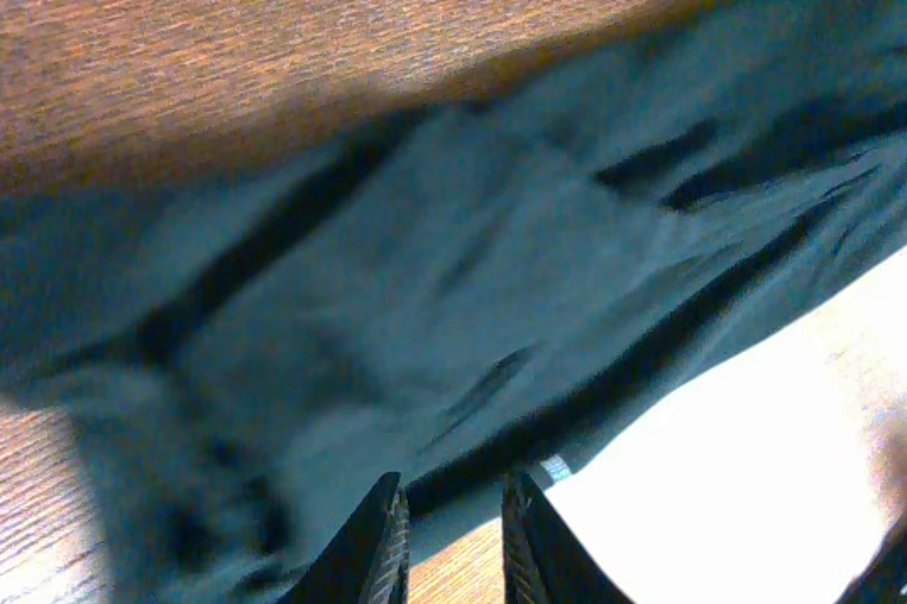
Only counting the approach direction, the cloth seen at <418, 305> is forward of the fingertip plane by 8 cm.
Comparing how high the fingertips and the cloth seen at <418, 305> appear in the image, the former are lower.
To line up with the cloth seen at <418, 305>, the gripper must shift left.
